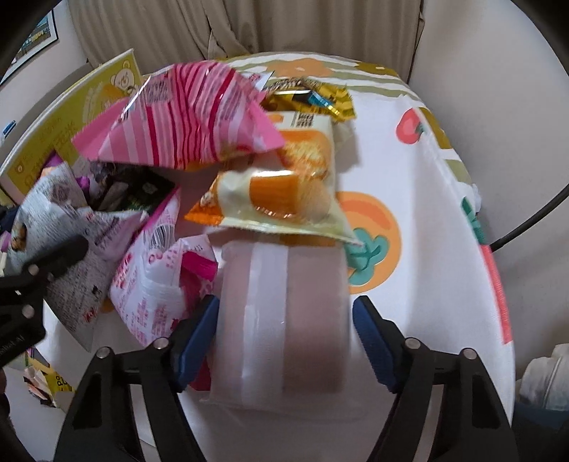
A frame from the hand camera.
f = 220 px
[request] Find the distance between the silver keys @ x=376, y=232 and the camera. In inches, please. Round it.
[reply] no silver keys visible
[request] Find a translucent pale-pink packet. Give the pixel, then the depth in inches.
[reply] x=284, y=320, 4 inches
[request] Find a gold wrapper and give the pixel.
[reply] x=313, y=95
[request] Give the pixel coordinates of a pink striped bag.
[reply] x=192, y=120
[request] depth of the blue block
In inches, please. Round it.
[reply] no blue block visible
